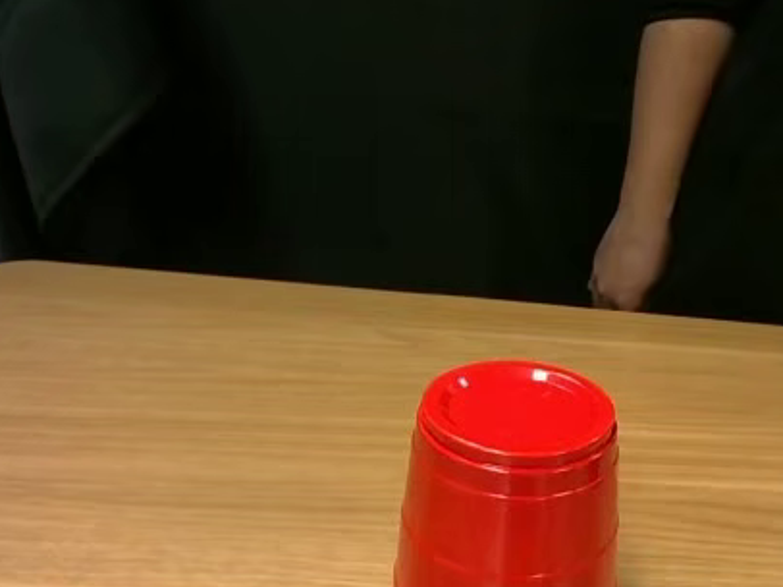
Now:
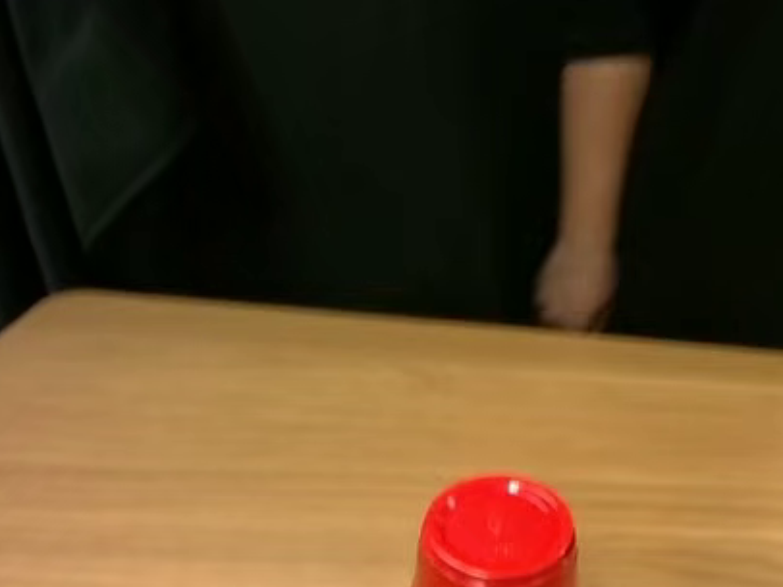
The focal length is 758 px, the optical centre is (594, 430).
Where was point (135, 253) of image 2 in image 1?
[99, 232]
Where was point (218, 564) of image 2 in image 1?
[158, 510]
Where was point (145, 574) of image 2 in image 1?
[67, 518]
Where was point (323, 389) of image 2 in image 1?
[295, 347]
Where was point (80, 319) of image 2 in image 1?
[27, 283]
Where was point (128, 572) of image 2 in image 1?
[46, 516]
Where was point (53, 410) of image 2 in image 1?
out of view
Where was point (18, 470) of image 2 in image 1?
out of view
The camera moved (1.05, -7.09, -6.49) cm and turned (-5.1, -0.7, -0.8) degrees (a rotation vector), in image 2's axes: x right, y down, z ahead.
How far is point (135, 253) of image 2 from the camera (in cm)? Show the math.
In image 1: (99, 232)
Lens distortion: small
Without the rotation = (99, 232) rotated by (5.1, 0.7, 0.8) degrees = (102, 153)
Shift in y = 153 - 253 = -100 px
Pixels from centre = 153 - 430 = -277 px
Depth = (focal length * move down - pixels from centre * move ahead) / shift = (758 * (-7.09) - (-277) * (-6.49)) / (-100) = (-5374.22 - 1797.73) / (-100) = -7171.95 / (-100) = 71.7 cm
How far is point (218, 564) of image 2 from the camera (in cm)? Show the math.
In image 1: (158, 510)
Lens distortion: small
Without the rotation = (158, 510) rotated by (5.1, 0.7, 0.8) degrees = (172, 436)
Shift in y = 436 - 564 = -128 px
Pixels from centre = 436 - 430 = 6 px
Depth = (focal length * move down - pixels from centre * move ahead) / shift = (758 * (-7.09) - 6 * (-6.49)) / (-128) = (-5374.22 - (-38.94)) / (-128) = -5335.28 / (-128) = 41.7 cm
